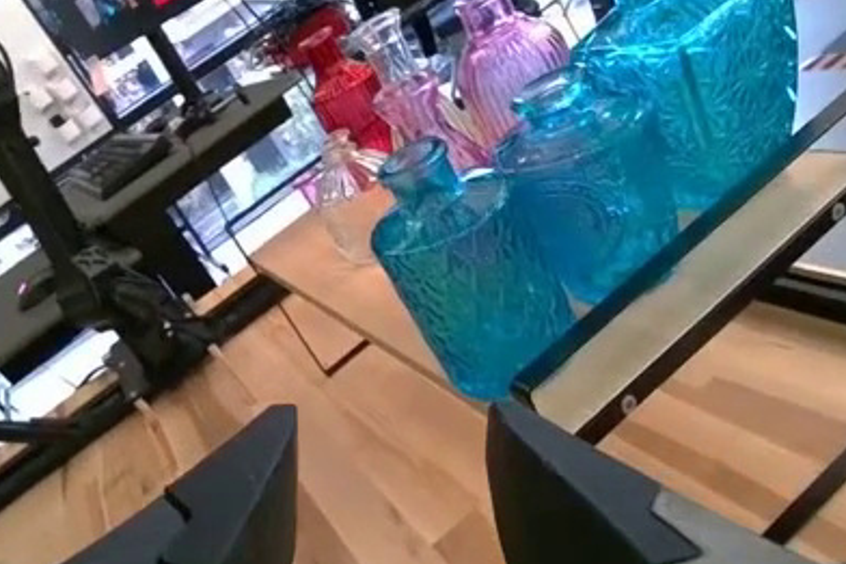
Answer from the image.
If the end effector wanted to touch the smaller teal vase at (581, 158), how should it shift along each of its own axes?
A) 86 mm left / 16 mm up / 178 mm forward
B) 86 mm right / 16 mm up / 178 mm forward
B) 86 mm right / 16 mm up / 178 mm forward
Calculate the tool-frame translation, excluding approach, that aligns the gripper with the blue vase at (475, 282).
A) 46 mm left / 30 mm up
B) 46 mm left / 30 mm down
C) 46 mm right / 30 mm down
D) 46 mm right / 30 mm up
C) 46 mm right / 30 mm down
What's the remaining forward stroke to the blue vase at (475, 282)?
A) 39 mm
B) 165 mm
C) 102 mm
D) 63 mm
B) 165 mm
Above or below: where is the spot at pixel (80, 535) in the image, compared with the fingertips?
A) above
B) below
B) below
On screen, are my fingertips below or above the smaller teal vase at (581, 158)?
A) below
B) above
A) below
